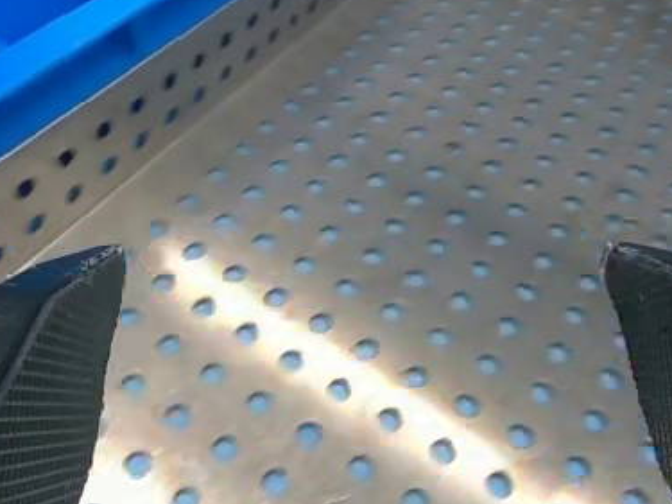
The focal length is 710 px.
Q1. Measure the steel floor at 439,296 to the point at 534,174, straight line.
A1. 7.5 cm

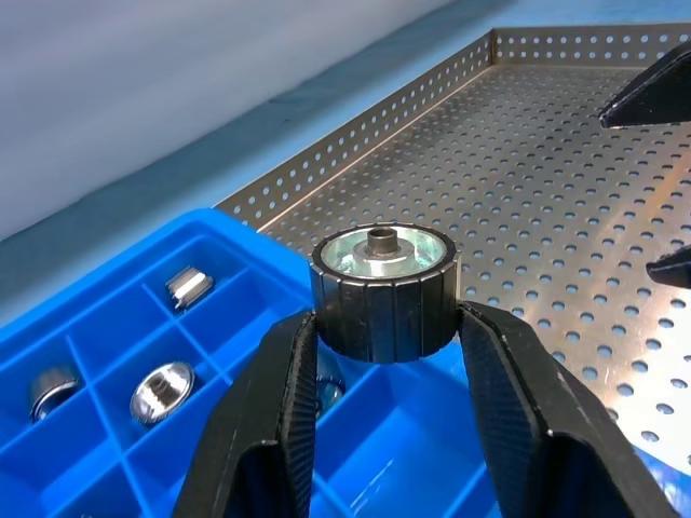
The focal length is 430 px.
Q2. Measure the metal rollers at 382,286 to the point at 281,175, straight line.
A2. 31.7 cm

